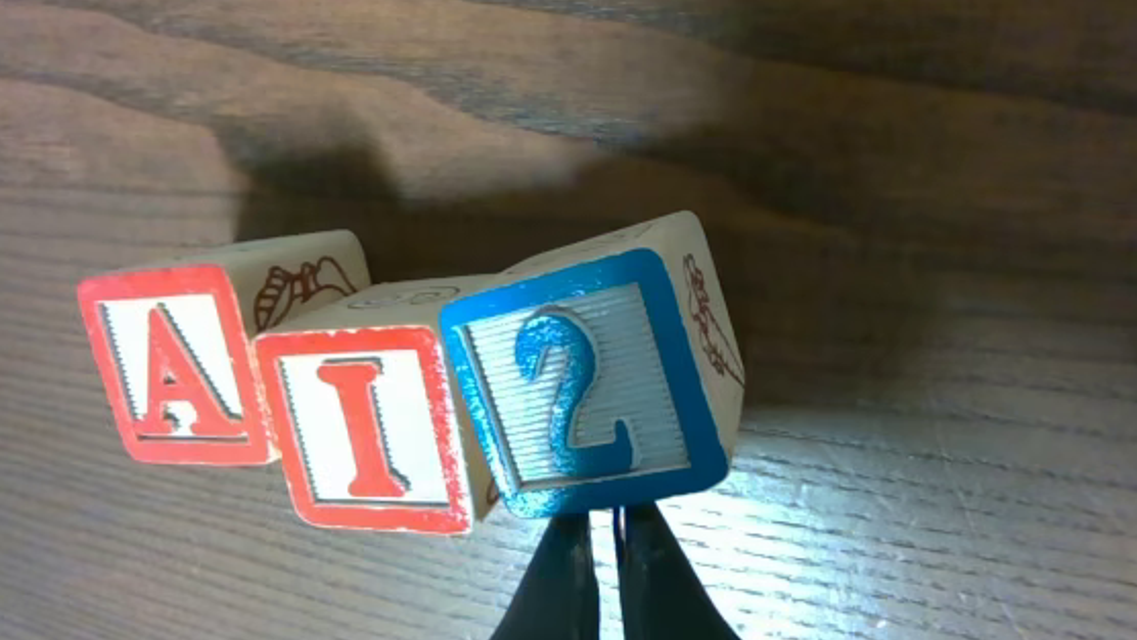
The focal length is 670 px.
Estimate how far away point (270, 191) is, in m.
0.120
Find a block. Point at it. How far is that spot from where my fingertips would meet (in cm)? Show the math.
Where the fingertips would meet: pixel (585, 549), depth ≈ 9.5 cm
Block: pixel (176, 311), depth ≈ 9.3 cm
Ahead = object depth - fingertip depth = 9.3 - 9.5 = -0.2 cm
Right of the fingertips ≈ -5.8 cm
Down from the fingertips ≈ -3.4 cm
Total distance = sqrt(ahead^2 + right^2 + down^2) = sqrt((-0.2)^2 + (-5.8)^2 + (-3.4)^2) = 6.7 cm
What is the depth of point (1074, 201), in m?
0.085
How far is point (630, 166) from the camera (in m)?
0.100
